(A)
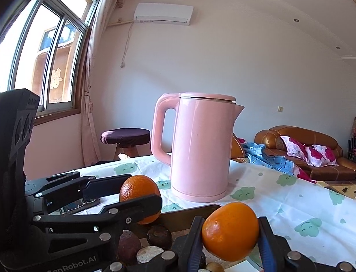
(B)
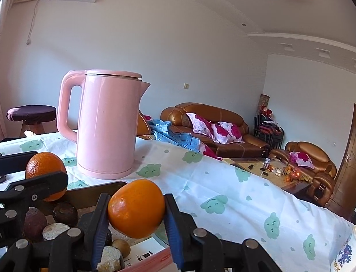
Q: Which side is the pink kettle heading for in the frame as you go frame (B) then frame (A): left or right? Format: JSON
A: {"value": "right"}
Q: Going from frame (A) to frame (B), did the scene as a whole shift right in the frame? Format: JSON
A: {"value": "no"}
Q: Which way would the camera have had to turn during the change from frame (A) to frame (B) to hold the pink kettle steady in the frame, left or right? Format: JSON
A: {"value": "left"}
